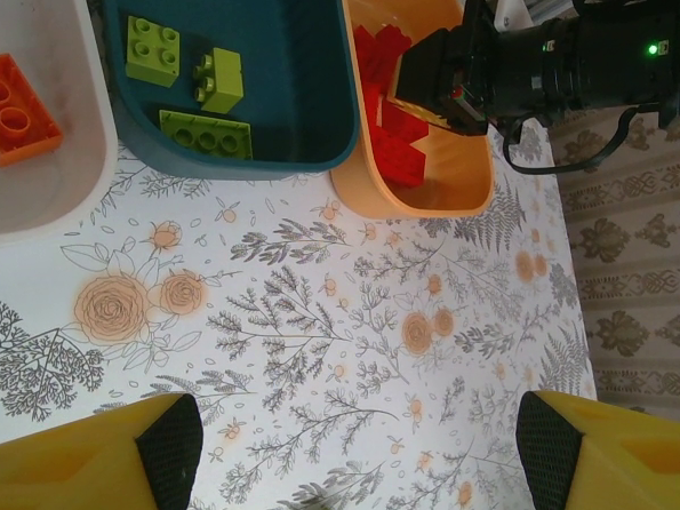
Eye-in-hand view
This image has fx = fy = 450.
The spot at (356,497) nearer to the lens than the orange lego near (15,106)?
No
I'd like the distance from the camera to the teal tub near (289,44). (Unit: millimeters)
369 mm
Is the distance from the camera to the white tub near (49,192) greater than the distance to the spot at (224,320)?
No
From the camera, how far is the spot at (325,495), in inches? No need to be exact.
13 in
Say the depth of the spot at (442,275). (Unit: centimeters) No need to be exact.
45 cm
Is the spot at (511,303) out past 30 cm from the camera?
Yes
